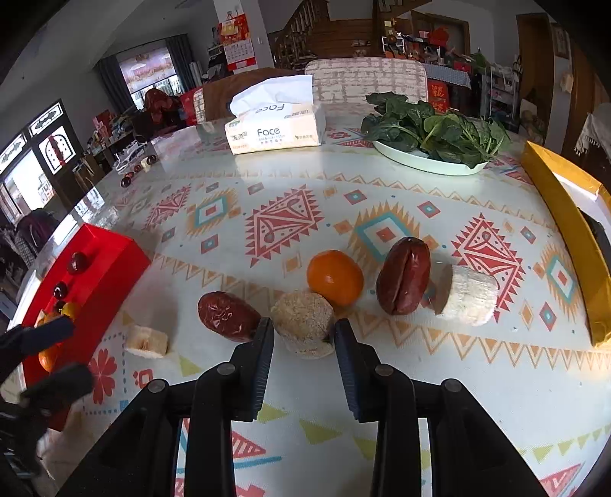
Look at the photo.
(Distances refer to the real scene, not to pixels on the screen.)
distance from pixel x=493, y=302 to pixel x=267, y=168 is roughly 28.1 centimeters
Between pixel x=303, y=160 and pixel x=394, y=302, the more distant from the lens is pixel x=303, y=160.
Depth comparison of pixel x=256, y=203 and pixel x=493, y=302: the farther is pixel x=256, y=203.
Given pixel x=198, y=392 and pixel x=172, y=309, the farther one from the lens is pixel x=172, y=309.
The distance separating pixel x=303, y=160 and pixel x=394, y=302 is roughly 22.8 centimeters.
